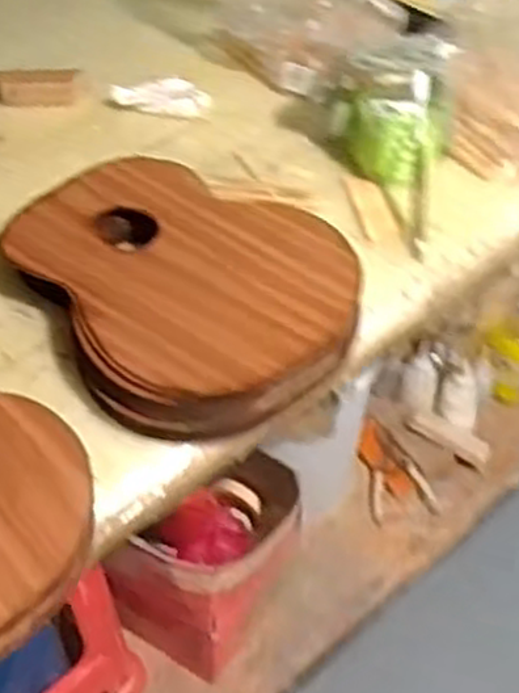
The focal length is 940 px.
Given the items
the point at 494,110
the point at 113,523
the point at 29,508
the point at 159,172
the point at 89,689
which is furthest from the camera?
the point at 89,689

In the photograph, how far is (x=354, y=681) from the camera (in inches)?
55.32

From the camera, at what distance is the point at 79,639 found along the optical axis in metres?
1.18

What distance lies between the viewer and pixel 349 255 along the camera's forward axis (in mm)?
815

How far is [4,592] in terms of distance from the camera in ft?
1.94

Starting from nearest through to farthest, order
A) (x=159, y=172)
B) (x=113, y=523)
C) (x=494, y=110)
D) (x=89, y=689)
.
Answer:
(x=113, y=523) → (x=159, y=172) → (x=494, y=110) → (x=89, y=689)

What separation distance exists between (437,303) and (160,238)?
26.7 centimetres

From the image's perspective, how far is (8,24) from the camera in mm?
1275

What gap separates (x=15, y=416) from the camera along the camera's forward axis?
689mm

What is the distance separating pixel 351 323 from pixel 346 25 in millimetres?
493

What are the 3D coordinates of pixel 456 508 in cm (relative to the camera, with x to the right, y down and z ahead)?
(31.2, 25.7, 155.0)

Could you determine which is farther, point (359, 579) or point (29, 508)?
point (359, 579)

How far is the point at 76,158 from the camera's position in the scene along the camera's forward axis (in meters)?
0.99

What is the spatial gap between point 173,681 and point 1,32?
93.1cm

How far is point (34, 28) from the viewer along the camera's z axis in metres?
1.27

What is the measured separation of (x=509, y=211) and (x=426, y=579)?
0.70m

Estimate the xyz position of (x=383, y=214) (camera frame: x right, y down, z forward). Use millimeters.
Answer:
(122, -131, 939)

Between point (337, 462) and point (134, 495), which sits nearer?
point (134, 495)

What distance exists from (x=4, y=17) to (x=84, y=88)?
318 mm

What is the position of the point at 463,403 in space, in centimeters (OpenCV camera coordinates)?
(34.3, 9.5, 163.6)

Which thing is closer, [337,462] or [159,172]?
[159,172]

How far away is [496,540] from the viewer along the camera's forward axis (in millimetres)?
1538

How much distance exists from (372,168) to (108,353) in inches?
15.23
